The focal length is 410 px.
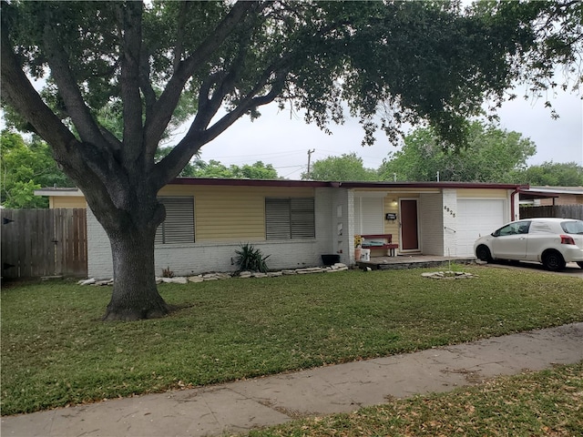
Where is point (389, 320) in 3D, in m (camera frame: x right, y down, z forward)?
(1.56, 1.62, 6.60)

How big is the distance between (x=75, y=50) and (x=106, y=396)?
283 inches

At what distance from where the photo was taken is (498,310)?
7168 mm

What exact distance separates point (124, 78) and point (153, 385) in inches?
211

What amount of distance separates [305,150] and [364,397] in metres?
42.3

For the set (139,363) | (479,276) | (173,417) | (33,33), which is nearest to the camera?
(173,417)

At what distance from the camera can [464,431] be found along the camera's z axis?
318 centimetres

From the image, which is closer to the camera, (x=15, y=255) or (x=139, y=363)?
(x=139, y=363)

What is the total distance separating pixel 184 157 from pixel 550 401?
643cm

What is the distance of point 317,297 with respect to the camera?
8.47 meters

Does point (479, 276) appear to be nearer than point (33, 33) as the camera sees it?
No

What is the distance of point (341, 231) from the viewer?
13727 mm

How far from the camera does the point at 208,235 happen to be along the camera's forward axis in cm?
1251

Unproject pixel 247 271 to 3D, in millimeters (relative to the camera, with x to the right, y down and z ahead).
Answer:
(-1301, 1569, 12203)

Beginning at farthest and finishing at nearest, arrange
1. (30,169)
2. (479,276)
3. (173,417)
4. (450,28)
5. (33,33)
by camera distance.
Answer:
1. (30,169)
2. (479,276)
3. (450,28)
4. (33,33)
5. (173,417)

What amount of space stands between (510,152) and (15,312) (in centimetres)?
3775

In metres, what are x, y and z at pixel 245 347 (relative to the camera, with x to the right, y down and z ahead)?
(-0.58, 1.63, 5.24)

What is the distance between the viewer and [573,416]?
339 centimetres

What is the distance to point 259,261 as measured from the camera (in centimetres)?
1252

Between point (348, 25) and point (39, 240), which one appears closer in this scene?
point (348, 25)

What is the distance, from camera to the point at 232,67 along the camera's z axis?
868cm

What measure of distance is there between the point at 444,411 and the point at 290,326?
3.00 m

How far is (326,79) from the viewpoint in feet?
32.5
